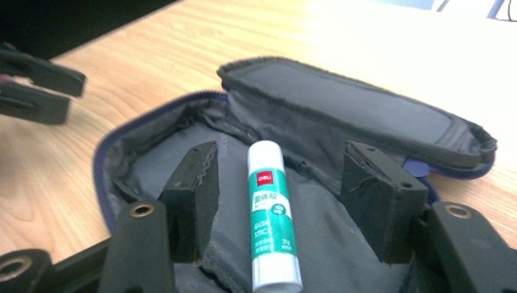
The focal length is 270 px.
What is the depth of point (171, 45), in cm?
38.0
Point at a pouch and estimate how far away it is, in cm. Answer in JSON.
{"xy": [293, 105], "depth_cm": 20.4}
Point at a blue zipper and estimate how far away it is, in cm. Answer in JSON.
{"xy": [144, 119], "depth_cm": 20.8}
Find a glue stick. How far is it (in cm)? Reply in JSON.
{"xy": [277, 277], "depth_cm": 12.7}
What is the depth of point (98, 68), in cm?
35.6
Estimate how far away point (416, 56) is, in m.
0.303
